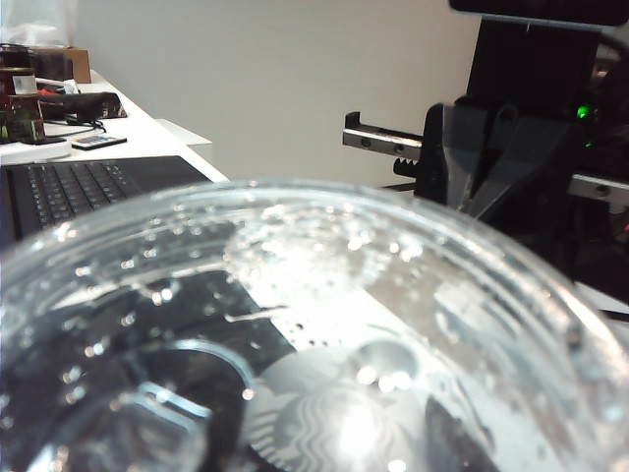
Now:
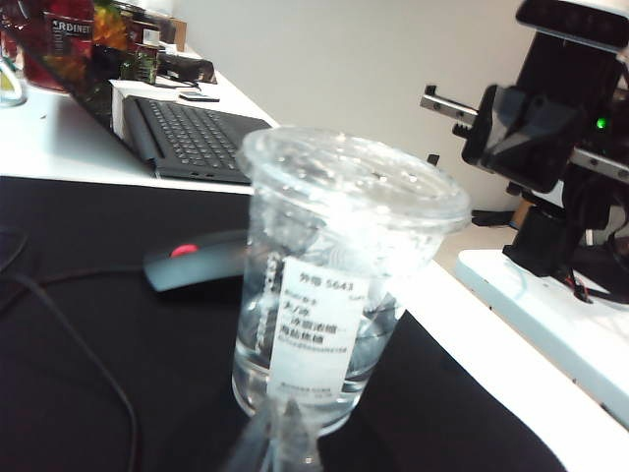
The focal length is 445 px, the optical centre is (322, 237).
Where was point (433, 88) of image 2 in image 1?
[356, 115]
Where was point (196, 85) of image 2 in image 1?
[99, 124]
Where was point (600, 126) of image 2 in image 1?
[582, 114]
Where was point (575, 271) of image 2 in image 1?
[577, 282]
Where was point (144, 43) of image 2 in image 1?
[18, 93]
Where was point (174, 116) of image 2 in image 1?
[57, 182]
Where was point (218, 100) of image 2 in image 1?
[125, 140]
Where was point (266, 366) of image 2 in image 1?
out of view
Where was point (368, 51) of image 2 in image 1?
[295, 42]
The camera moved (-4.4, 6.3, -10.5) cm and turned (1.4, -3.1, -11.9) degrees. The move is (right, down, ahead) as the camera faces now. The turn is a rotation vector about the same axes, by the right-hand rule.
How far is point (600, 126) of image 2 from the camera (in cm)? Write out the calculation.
Same point in image 1: (582, 114)
Lens distortion: small
Without the rotation = (582, 114) rotated by (-1.4, 3.1, 11.9) degrees = (633, 182)
Shift in y = 182 − 126 = 56 px
Pixels from centre = 182 − 237 = -55 px
Depth = (focal length × move down − pixels from centre × move ahead) / shift = (445 × 6.3 − (-55) × (-10.5)) / 56 = (2803.5 − 577.5) / 56 = 2226 / 56 = 39.8 cm
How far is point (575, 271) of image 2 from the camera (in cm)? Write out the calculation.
Same point in image 1: (577, 282)
Lens distortion: small
Without the rotation = (577, 282) rotated by (-1.4, 3.1, 11.9) degrees = (594, 351)
Shift in y = 351 − 271 = 80 px
Pixels from centre = 351 − 237 = 114 px
Depth = (focal length × move down − pixels from centre × move ahead) / shift = (445 × 6.3 − 114 × (-10.5)) / 80 = (2803.5 − (-1197)) / 80 = 4000.5 / 80 = 50.0 cm
